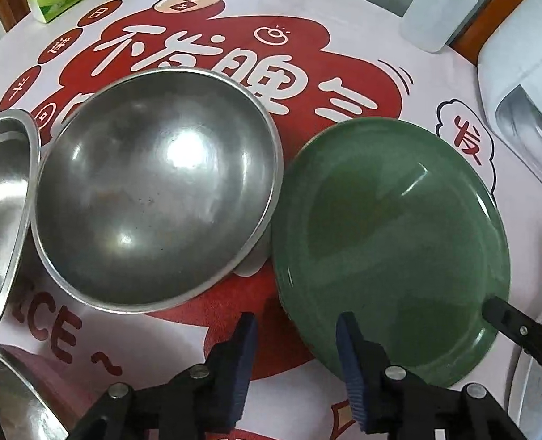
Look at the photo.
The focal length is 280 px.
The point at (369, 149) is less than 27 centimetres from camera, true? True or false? True.
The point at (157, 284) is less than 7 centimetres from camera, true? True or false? False.
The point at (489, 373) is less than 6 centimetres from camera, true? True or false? False.
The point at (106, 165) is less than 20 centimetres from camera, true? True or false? True.
